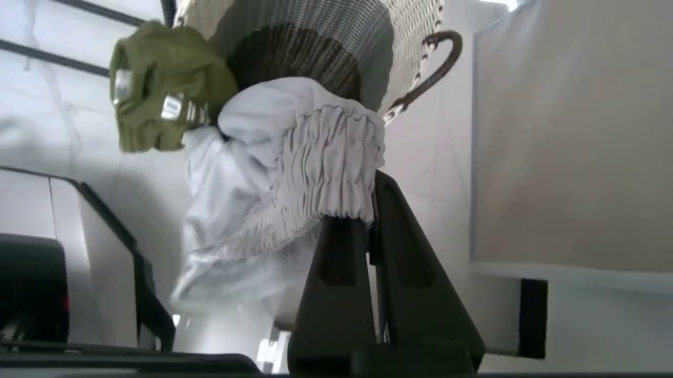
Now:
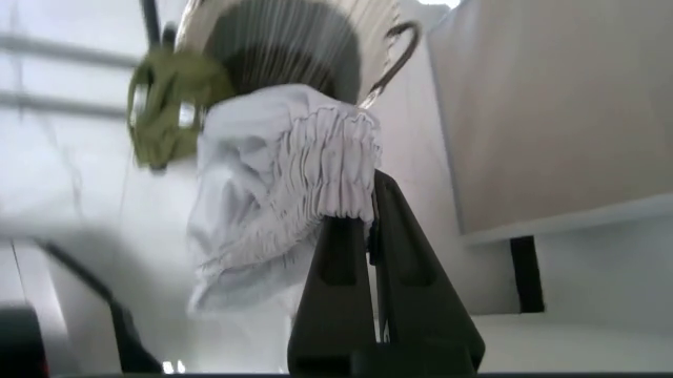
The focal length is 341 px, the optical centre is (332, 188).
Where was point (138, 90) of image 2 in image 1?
[120, 72]
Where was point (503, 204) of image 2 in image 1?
[522, 239]
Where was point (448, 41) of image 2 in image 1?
[498, 47]
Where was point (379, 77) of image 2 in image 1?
[405, 90]
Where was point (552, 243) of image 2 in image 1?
[565, 289]
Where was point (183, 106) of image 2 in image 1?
[168, 97]
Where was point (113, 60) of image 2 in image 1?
[130, 18]
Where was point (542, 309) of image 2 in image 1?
[542, 356]
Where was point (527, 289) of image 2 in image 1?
[530, 330]
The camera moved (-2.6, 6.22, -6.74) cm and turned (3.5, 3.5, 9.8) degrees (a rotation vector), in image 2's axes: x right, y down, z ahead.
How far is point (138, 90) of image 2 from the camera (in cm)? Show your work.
Same point in image 1: (120, 72)
Lens distortion: small
Corrected for the turn = (120, 72) rotated by (-3.5, -3.5, -9.8) degrees = (78, 131)
Shift in x = 78 − 138 = -60 px
Pixels from centre = 78 − 332 = -254 px
Depth = (focal length × move right − pixels from centre × move ahead) / shift = (341 × (-2.6) − (-254) × (-6.74)) / (-60) = (-886.6 − 1711.96) / (-60) = -2598.56 / (-60) = 43.3 cm
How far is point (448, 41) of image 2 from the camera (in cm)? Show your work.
Same point in image 1: (498, 47)
Lens distortion: small
Corrected for the turn = (498, 47) rotated by (-3.5, -3.5, -9.8) degrees = (446, 51)
Shift in y = 51 − 41 = 10 px
Pixels from centre = 51 − 188 = -137 px
Depth = (focal length × move down − pixels from centre × move ahead) / shift = (341 × 6.22 − (-137) × (-6.74)) / 10 = (2121.02 − 923.38) / 10 = 1197.64 / 10 = 119.8 cm
